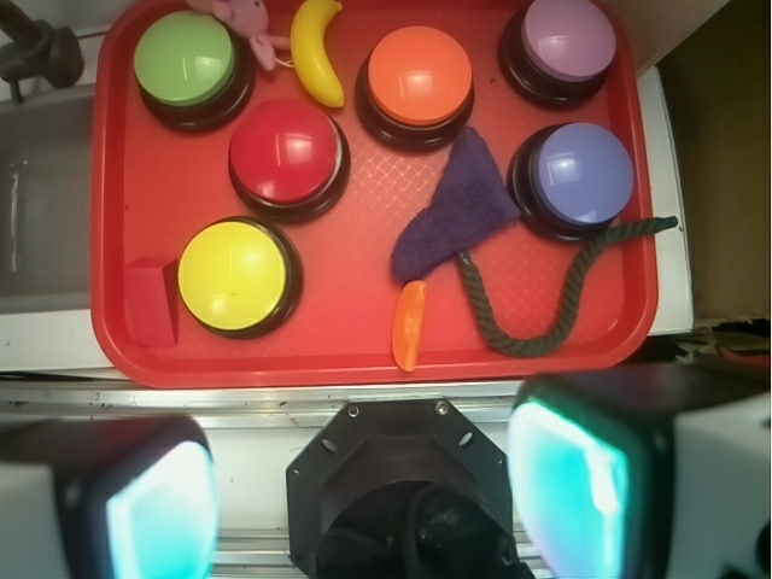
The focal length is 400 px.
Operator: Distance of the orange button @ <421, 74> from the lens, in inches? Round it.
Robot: The camera is 10 in from the orange button @ <421, 74>.
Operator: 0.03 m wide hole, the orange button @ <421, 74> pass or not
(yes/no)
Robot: No
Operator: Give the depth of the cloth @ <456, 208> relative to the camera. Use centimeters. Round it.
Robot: I'd estimate 27 cm.
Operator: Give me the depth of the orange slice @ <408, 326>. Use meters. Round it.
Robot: It's 0.27 m away.
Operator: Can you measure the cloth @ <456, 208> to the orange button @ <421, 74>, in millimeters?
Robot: My estimate is 91 mm.
